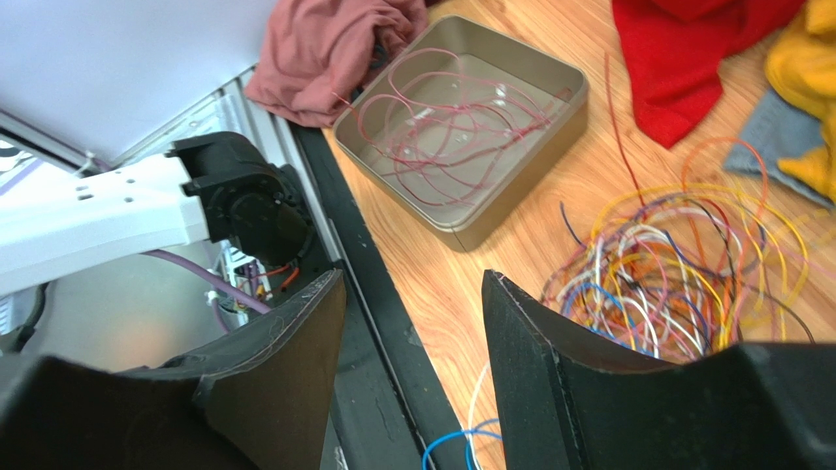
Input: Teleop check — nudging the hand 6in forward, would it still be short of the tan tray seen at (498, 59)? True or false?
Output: True
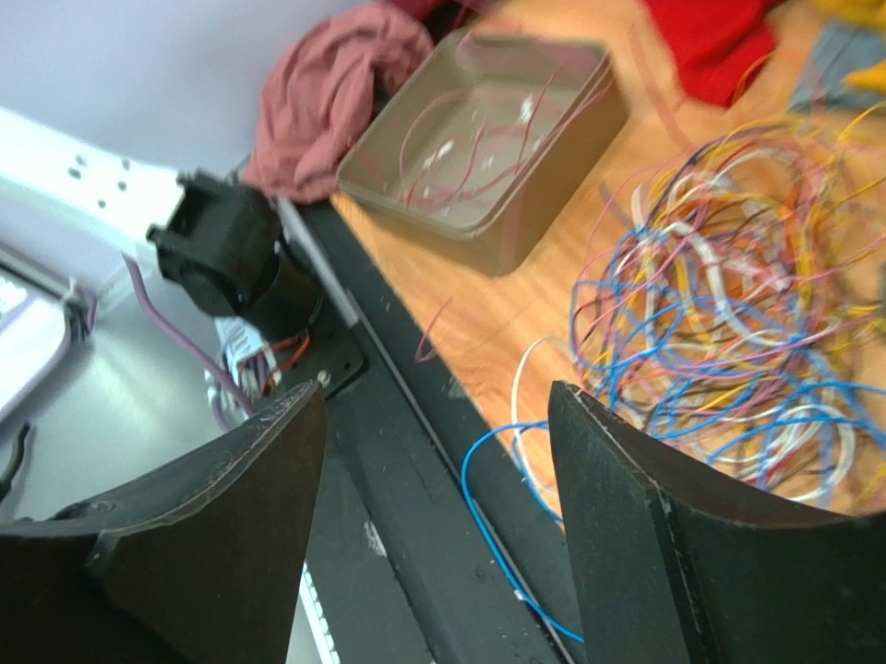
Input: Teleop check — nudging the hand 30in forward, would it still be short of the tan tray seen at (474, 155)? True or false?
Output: False
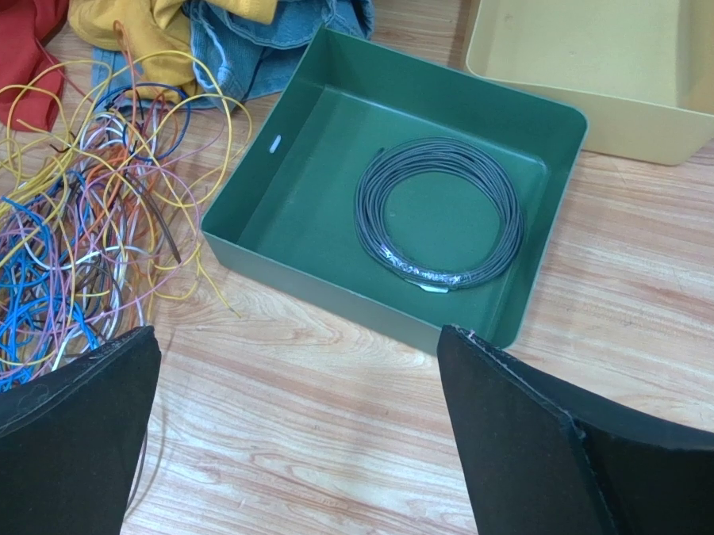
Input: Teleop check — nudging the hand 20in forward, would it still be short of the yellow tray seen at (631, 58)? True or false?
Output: False
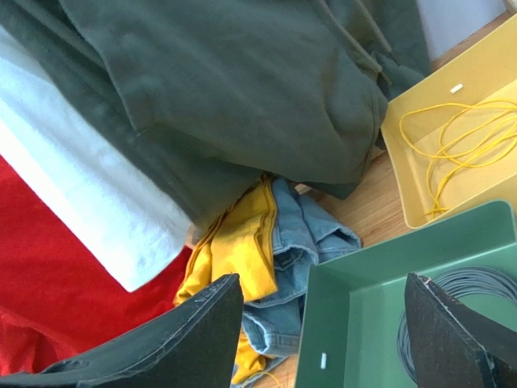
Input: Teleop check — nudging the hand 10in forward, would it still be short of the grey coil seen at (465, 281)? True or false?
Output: False
